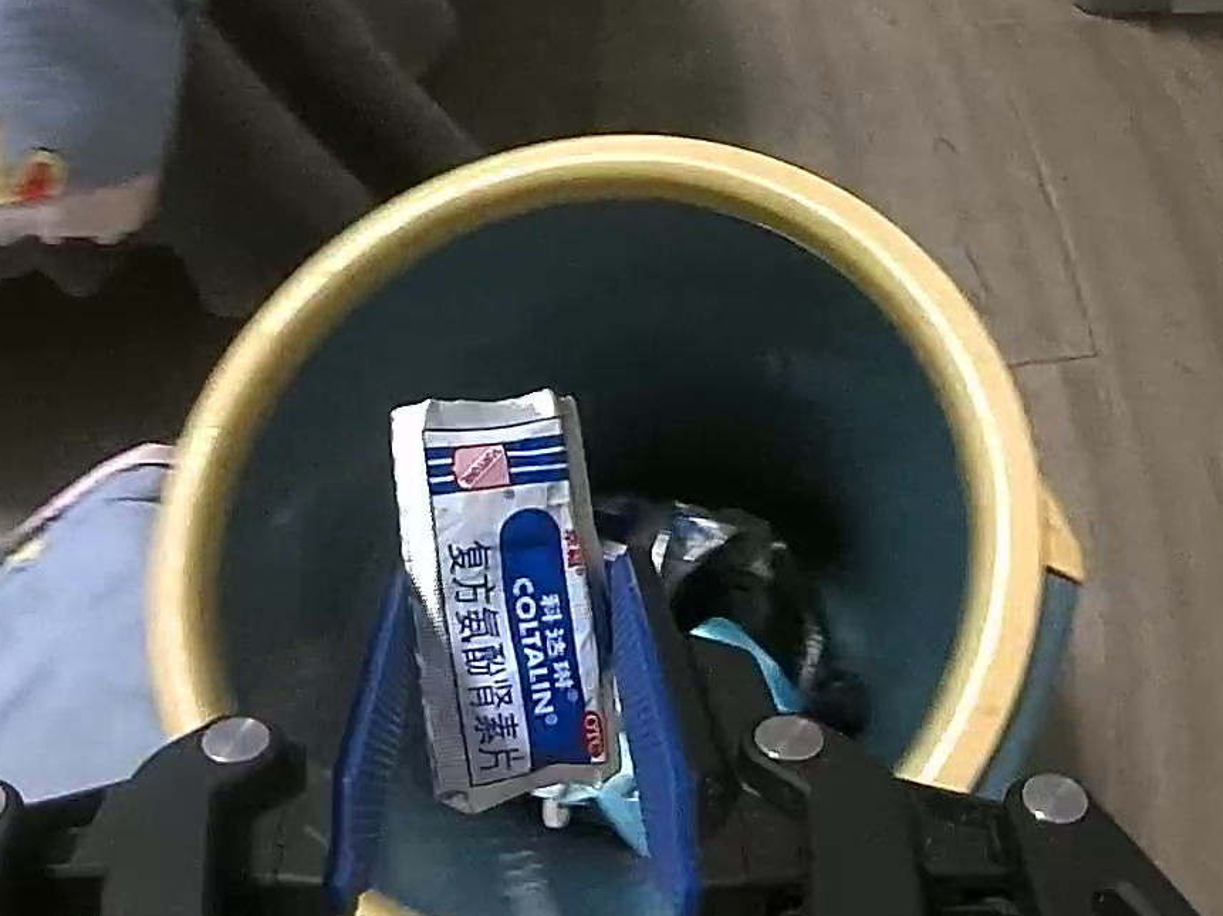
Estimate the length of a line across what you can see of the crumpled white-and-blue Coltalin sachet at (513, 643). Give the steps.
Actual size ≈ 5.6 cm
Edges: (481, 400), (533, 795)
Size in pixels = sqrt((533 - 481)^2 + (795 - 400)^2) = 398 px
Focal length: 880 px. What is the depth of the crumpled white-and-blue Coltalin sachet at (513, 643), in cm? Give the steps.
Depth = focal length * actual size / size in pixels = 880 * 5.6 / 398 = 12.4 cm
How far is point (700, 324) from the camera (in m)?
0.320
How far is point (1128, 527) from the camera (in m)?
0.393
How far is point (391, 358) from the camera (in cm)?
31.8
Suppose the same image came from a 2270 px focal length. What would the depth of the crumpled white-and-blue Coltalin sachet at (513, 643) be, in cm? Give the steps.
Depth = focal length * actual size / size in pixels = 2270 * 5.6 / 398 = 31.9 cm
